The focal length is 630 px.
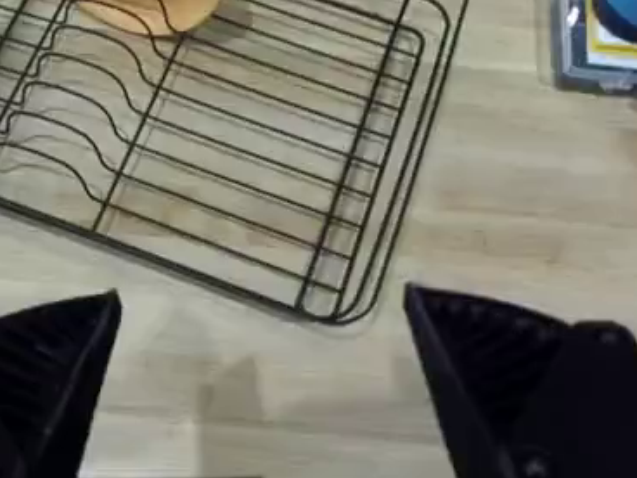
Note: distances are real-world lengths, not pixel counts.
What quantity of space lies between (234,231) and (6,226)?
0.181 metres

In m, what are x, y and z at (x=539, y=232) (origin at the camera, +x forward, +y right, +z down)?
(0.532, 0.176, -0.005)

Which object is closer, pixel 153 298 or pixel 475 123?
pixel 153 298

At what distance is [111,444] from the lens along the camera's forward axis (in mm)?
441

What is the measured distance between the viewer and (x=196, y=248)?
0.491 metres

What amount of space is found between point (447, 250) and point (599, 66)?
0.197 meters

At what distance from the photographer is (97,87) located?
20.45 inches

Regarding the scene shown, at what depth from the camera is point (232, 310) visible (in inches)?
18.93

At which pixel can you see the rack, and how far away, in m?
(210, 167), 0.513 m

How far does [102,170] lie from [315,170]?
174 millimetres

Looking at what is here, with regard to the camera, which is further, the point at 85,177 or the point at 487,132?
the point at 487,132

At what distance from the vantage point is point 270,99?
538 millimetres

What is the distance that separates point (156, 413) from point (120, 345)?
0.188 feet

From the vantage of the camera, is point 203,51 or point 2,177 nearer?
point 2,177

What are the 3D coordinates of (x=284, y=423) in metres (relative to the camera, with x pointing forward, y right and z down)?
(0.461, -0.025, 0.135)

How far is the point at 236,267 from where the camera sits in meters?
0.490

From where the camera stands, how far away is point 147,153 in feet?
1.671

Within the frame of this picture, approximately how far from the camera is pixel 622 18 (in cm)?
53.8
